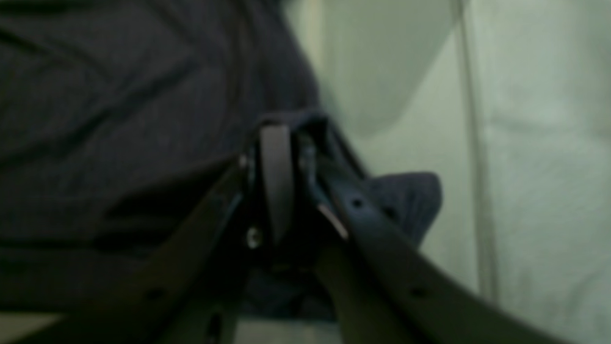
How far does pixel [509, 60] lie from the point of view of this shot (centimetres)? 29.9cm
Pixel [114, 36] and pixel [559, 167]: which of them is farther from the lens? pixel [114, 36]
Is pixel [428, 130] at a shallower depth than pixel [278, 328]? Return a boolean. false
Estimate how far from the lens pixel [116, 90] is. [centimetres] 30.9cm
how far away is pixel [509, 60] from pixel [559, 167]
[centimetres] 10.2cm
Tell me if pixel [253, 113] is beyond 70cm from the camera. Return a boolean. false
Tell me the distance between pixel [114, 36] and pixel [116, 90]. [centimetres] 6.6cm
